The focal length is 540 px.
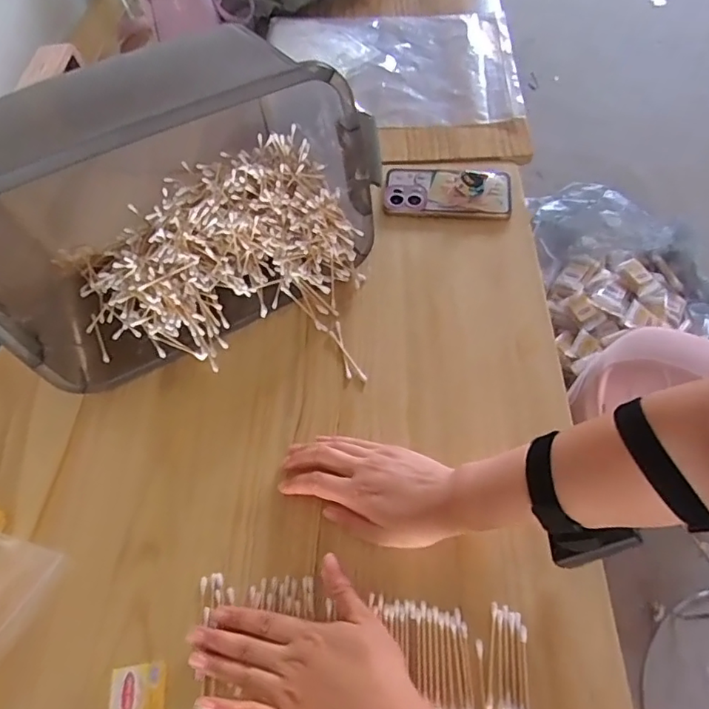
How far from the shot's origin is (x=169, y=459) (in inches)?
21.74

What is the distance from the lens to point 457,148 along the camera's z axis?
2.370ft

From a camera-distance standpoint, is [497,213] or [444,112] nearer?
[497,213]

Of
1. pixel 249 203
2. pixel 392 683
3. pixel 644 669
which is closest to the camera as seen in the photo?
pixel 392 683

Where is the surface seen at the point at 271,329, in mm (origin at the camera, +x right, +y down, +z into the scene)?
(-90, -29, 605)

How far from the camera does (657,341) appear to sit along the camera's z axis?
1.675ft

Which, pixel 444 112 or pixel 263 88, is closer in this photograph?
pixel 263 88

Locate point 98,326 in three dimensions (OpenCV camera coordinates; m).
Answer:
(-0.282, -0.034, 0.618)

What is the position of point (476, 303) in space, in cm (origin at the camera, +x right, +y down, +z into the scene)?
(14.1, -5.9, 60.9)

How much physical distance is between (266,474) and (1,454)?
280 mm

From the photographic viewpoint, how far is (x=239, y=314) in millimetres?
616

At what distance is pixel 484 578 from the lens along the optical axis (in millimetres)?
470

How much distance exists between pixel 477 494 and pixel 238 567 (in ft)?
0.722

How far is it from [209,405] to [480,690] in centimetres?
34.6

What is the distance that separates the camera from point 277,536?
0.509 meters

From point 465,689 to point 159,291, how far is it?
0.469 metres

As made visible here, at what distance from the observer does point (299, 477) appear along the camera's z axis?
0.498 m

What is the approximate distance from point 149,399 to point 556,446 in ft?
1.319

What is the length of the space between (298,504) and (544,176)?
4.140 feet

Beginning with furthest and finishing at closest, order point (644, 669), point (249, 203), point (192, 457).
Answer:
1. point (644, 669)
2. point (249, 203)
3. point (192, 457)

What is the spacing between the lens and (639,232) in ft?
3.282

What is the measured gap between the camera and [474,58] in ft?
2.717
